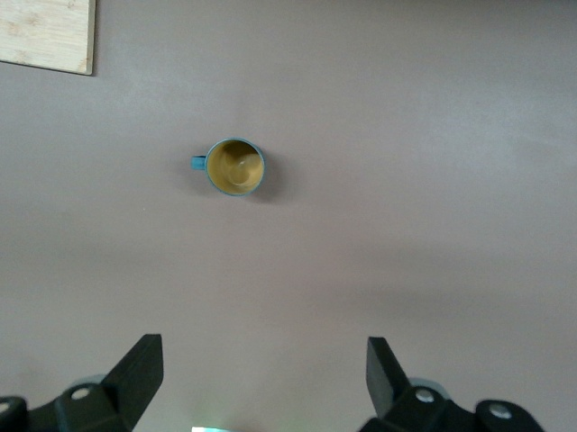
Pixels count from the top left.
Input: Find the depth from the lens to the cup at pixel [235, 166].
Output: Around 22.6 inches
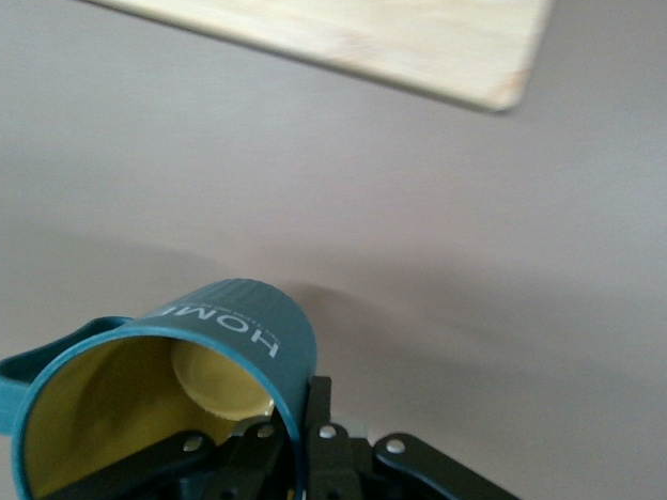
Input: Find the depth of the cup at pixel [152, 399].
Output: Around 6.8 inches
